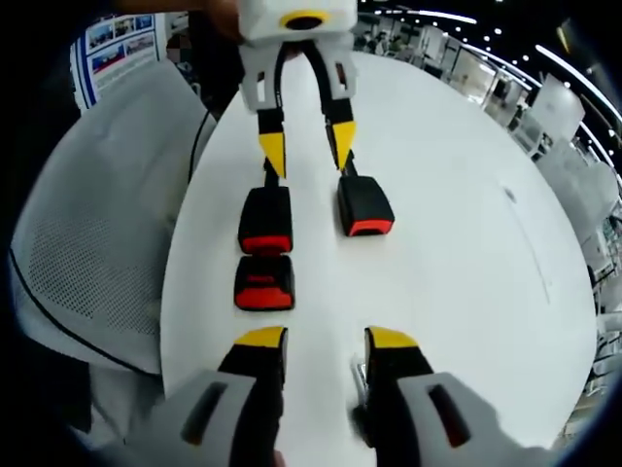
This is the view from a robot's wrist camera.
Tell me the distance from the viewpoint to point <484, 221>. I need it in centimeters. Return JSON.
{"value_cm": 24.5}
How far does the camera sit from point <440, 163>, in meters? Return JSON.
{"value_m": 0.305}
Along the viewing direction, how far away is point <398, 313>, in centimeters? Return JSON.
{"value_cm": 17.5}
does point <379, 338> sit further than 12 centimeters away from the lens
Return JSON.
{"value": false}
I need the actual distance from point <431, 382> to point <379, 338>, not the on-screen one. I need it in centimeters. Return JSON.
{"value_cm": 4.2}
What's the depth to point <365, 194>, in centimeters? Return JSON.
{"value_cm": 20.9}
